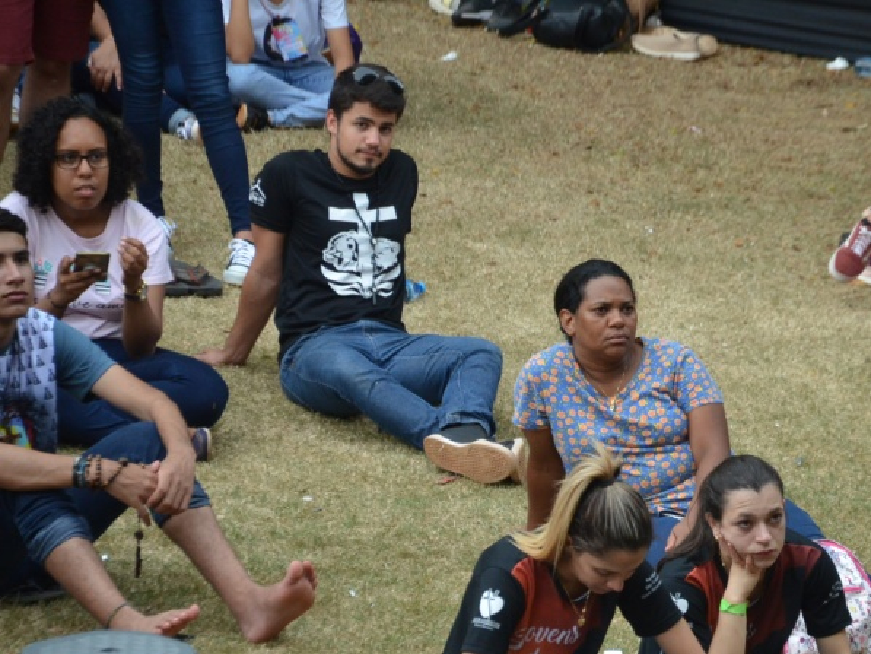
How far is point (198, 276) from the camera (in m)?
13.492
